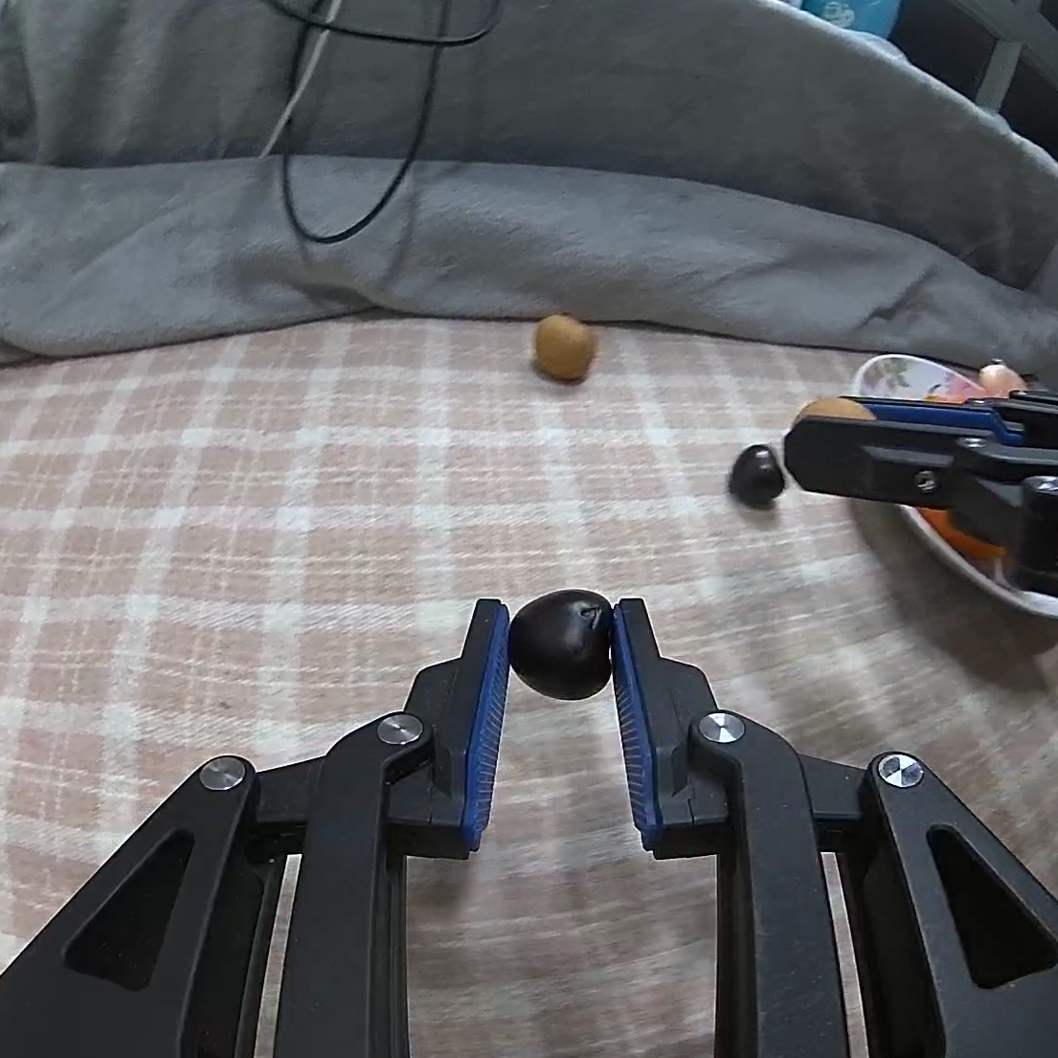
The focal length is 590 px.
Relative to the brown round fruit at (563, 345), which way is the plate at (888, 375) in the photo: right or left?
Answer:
Right.
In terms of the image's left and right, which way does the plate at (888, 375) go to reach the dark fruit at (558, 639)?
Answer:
Left.
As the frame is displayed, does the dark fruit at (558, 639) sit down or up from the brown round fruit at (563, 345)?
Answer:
Down.
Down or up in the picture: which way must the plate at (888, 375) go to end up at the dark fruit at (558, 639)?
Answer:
Down.
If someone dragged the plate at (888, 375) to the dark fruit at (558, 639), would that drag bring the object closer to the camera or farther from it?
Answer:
Closer.
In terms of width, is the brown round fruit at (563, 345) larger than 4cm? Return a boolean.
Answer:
False
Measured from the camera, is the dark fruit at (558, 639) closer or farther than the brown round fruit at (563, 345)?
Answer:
Closer.
